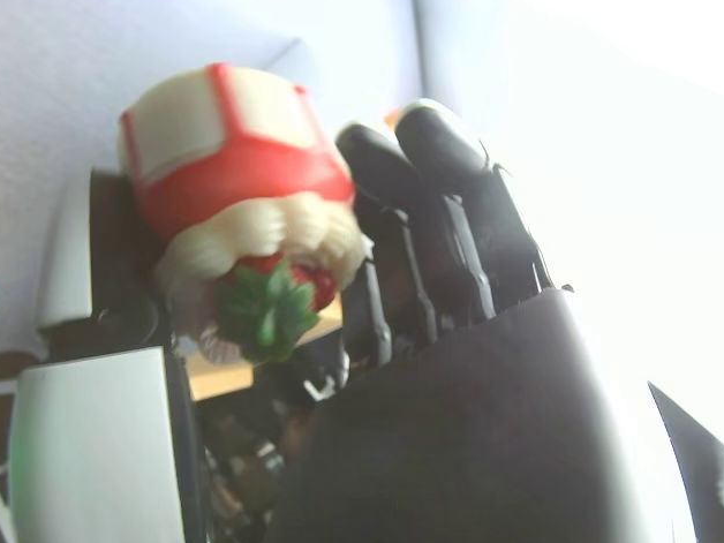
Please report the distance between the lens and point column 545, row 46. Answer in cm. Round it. Close to 30 centimeters.
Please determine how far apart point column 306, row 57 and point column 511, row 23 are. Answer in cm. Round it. It comes to 17 centimeters.
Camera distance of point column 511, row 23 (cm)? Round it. Looks like 31 centimeters.
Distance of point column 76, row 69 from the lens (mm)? Estimated at 237 millimeters.
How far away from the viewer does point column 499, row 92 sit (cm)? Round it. 38 centimeters, roughly.
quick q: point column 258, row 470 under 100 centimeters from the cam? No
